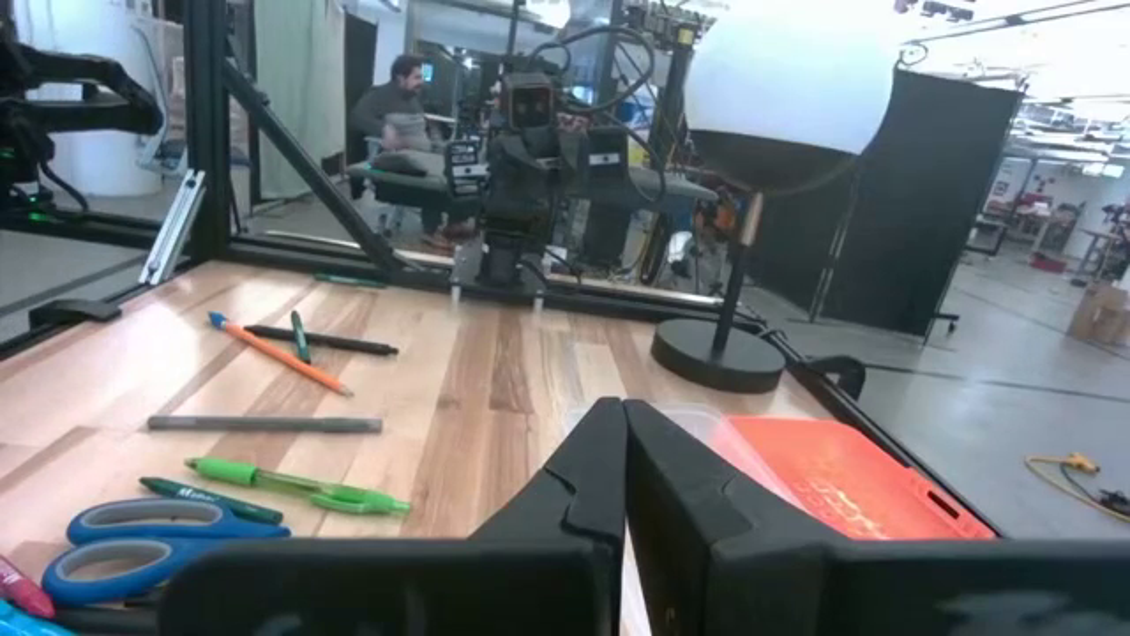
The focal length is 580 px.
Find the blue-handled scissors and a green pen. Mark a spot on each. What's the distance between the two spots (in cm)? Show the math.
Blue-handled scissors: pixel (119, 530), depth ≈ 28.5 cm
Green pen: pixel (339, 497), depth ≈ 34.3 cm
Gap in the image plane ≈ 8.9 cm
Depth gap = 34.3 - 28.5 = 5.8 cm
Straight-line distance = √(gap in the image plane² + depth gap²) = √(8.9² + 5.8²) = 10.6 cm
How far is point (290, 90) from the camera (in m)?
4.16
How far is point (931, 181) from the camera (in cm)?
376.5
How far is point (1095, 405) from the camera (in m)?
3.57
